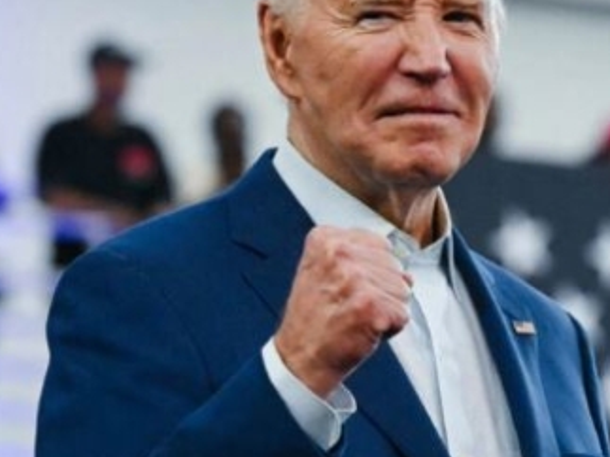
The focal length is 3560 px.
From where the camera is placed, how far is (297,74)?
2.95m

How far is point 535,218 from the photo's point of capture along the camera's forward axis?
1083cm

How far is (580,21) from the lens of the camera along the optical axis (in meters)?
14.0

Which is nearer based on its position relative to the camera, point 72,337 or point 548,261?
point 72,337

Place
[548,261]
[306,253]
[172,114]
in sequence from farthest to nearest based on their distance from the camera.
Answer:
1. [172,114]
2. [548,261]
3. [306,253]

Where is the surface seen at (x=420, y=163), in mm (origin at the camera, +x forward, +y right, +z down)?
(2883, 93, -53)

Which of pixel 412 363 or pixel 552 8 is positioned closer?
pixel 412 363

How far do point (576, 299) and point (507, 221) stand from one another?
0.57m

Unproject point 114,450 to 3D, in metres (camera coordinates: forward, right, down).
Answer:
(2.80, -0.15, 0.17)

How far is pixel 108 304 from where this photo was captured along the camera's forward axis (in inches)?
113

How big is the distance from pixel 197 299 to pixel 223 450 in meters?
0.25

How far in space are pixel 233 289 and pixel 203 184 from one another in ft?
27.3

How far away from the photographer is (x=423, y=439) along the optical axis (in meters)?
2.85

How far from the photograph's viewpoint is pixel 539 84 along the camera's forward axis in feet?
45.1

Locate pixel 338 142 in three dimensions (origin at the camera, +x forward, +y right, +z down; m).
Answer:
(2.93, 0.03, -0.07)

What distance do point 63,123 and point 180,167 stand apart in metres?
1.49

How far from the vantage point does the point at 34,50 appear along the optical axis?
41.5 feet

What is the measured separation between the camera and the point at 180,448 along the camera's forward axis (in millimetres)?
2690

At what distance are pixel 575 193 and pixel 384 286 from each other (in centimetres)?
848

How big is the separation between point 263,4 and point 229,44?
1003 cm

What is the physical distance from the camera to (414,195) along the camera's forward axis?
2.99m

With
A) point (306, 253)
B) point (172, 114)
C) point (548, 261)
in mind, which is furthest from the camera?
point (172, 114)

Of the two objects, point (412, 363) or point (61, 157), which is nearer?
point (412, 363)
